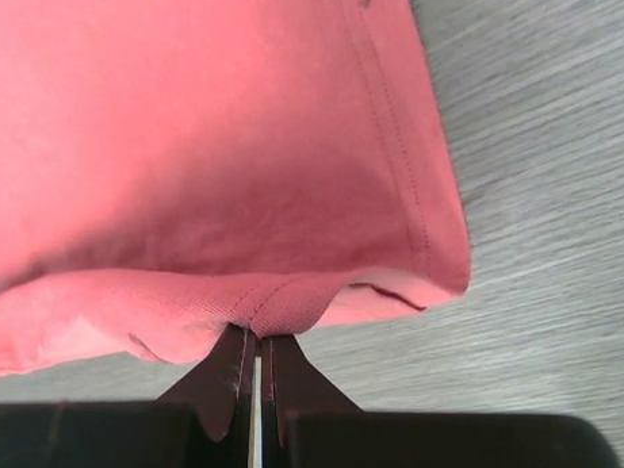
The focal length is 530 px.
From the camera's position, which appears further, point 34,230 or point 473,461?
point 34,230

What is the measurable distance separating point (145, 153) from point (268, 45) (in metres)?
0.072

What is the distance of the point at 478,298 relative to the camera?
0.207 meters

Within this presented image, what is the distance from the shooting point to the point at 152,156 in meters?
0.220

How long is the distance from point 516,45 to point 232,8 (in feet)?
0.306

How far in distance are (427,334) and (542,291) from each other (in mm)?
47

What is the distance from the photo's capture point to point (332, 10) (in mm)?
177

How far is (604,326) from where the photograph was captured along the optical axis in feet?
0.647

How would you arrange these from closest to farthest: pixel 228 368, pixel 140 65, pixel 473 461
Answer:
pixel 473 461
pixel 228 368
pixel 140 65

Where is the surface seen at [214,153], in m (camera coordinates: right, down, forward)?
(-0.039, -0.032, 0.211)

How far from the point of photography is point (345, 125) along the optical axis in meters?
0.191

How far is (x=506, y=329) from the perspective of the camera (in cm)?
20.9

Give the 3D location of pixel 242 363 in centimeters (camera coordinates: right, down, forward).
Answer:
(-1.4, 2.5, 10.3)

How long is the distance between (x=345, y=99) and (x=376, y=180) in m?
0.031

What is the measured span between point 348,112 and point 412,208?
0.135 feet

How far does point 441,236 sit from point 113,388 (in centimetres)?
21.4

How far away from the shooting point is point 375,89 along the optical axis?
184 mm

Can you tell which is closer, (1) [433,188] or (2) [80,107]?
(1) [433,188]

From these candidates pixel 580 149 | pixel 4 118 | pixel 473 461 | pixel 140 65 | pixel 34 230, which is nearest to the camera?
pixel 473 461

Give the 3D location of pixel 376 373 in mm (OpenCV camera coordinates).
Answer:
(29, 63, 237)

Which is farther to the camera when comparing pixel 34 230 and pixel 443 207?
pixel 34 230

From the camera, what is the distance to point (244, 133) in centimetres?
20.4

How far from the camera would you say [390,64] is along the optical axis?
0.587ft
